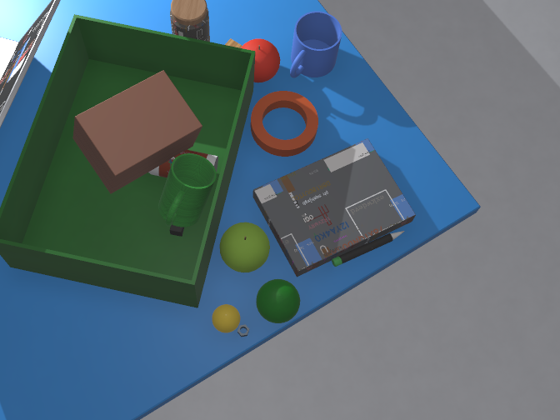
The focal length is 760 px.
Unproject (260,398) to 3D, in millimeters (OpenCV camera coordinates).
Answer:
(-52, 497, 1996)

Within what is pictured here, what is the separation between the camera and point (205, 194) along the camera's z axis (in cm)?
114.6

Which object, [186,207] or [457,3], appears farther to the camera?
[457,3]

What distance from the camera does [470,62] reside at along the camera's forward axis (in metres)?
2.45

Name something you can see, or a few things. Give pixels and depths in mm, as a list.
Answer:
- mug (315, 37): 1363 mm
- box (136, 131): 1112 mm
- ball (226, 318): 1121 mm

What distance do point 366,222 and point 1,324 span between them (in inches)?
22.94

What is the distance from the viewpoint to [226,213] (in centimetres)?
123.2

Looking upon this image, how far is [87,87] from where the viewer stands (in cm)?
130.4

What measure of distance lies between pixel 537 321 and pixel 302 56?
122.6 centimetres

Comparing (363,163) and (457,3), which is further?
(457,3)

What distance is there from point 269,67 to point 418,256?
41.56 inches

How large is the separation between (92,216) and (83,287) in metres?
0.12

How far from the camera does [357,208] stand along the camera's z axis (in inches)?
47.91

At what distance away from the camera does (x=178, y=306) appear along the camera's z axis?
1.17 metres

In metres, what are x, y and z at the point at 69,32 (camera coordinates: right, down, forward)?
(-0.336, -0.283, 1.207)

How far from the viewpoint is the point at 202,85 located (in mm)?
1320

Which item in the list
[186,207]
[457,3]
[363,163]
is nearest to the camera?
[186,207]

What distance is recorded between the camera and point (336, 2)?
251.0 cm
